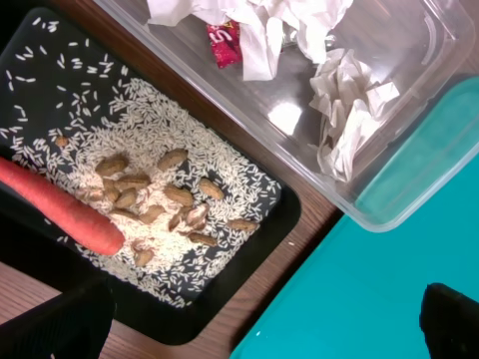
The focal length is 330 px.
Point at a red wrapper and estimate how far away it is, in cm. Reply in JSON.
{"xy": [224, 34], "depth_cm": 22.5}
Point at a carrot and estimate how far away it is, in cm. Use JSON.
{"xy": [82, 222], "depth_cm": 26.9}
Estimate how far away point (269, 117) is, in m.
0.283
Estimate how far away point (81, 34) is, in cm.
24.6
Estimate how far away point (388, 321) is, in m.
0.370
